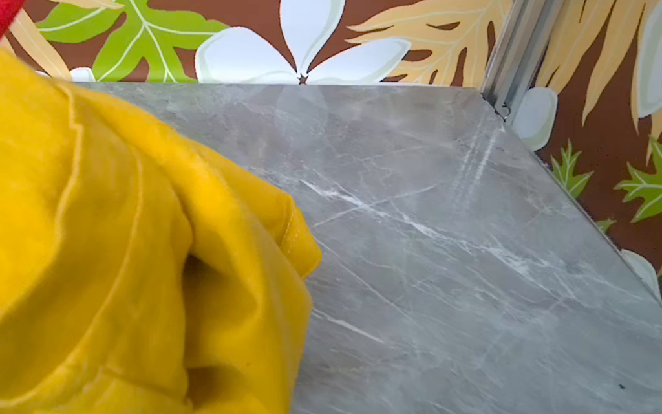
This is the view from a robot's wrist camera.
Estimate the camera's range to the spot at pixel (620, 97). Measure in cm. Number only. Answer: 40.2
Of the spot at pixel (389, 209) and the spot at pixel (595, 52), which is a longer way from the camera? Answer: spot at pixel (595, 52)
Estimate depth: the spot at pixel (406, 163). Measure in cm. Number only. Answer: 36.8
